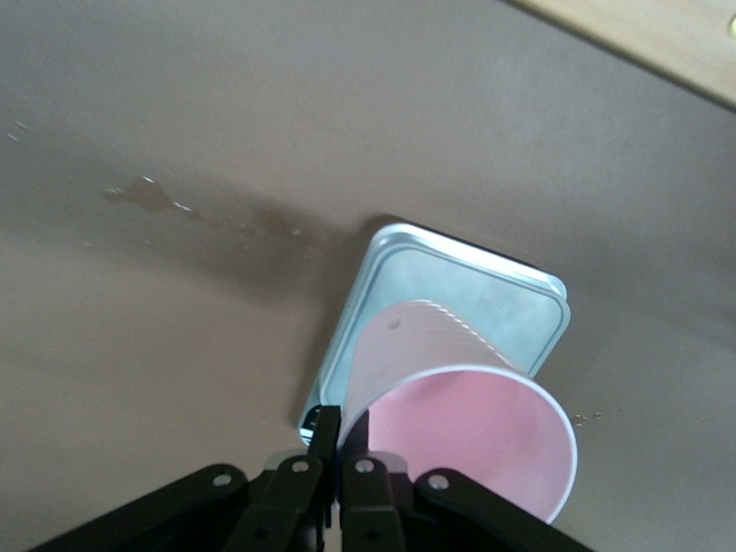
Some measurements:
The range from the camera to pixel [177, 211] is 296 mm.
Pixel [432, 349] and pixel [574, 303] are 242 mm apart.
Between pixel [197, 385] and pixel [423, 237], the one that lies farther from the camera is pixel [197, 385].
The depth of pixel [374, 326] is 214 mm.
Pixel [423, 237] and pixel [374, 326] are 93 mm apart.
The distance of pixel [342, 485] from pixel [177, 211] is about 240 mm.
